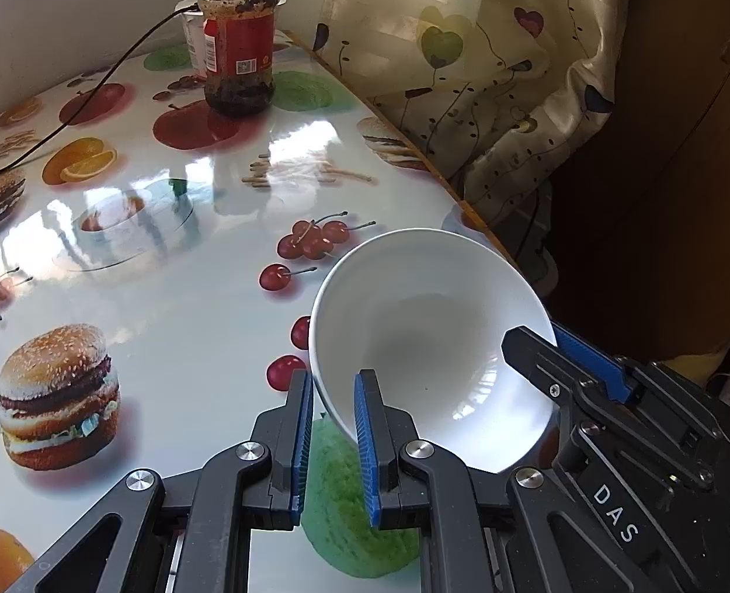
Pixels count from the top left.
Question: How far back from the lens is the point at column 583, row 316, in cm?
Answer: 78.8cm.

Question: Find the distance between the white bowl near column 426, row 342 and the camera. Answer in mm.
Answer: 164mm.

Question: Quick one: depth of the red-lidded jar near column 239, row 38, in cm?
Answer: 21.1cm.

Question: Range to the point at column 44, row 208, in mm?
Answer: 190mm.

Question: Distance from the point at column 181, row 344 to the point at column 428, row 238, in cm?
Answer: 13.8cm.

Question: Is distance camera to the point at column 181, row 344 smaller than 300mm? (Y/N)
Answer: Y.

